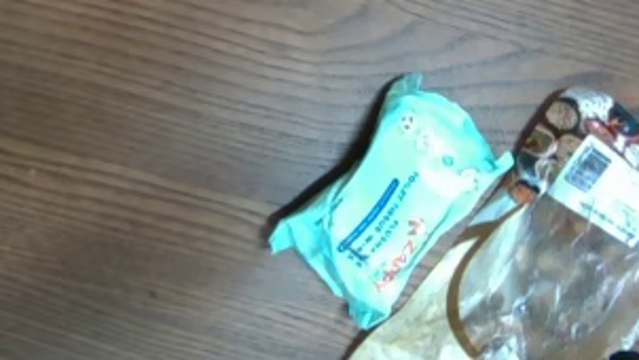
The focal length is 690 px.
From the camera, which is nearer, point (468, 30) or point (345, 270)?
point (345, 270)

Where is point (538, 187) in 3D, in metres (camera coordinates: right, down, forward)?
(0.118, 0.003, 0.383)

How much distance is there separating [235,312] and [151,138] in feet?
0.35

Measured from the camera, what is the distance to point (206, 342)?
381 mm

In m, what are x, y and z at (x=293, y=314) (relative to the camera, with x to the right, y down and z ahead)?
(-0.016, 0.074, 0.387)

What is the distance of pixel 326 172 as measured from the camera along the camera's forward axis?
1.269 ft

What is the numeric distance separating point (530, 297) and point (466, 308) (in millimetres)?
33

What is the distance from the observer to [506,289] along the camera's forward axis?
1.245 feet

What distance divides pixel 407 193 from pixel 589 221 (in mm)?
96

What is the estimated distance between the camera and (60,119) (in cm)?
36.6

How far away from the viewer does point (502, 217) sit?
38.9cm

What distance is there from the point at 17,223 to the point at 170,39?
0.13 m

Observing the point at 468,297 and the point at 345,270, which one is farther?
the point at 468,297

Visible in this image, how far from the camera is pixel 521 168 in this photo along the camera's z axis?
1.282 feet

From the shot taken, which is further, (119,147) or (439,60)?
(439,60)

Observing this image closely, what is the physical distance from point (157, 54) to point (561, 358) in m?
0.27

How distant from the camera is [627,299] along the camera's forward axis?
0.37m

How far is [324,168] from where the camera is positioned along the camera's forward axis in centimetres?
38.7

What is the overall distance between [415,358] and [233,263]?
0.11 m

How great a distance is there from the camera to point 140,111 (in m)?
0.37

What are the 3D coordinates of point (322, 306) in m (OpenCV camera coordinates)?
(0.001, 0.070, 0.389)
